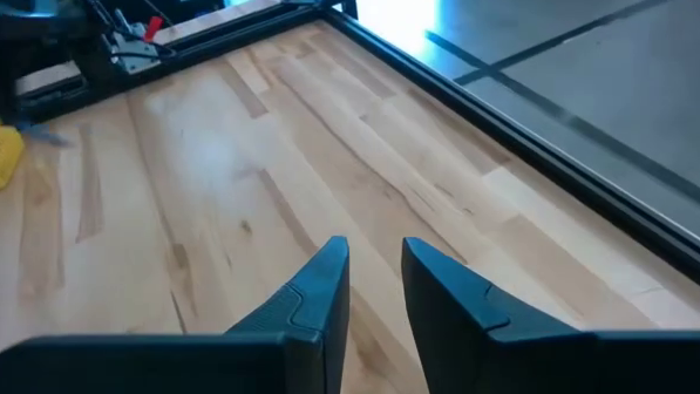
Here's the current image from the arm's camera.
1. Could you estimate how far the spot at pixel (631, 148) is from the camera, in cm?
149.4 cm
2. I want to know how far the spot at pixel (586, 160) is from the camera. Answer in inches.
58.3 in
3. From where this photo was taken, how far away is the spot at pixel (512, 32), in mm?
2177 mm
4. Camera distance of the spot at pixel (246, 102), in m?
0.519 m
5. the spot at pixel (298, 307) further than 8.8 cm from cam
No
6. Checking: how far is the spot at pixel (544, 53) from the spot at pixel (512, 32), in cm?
27.6 cm
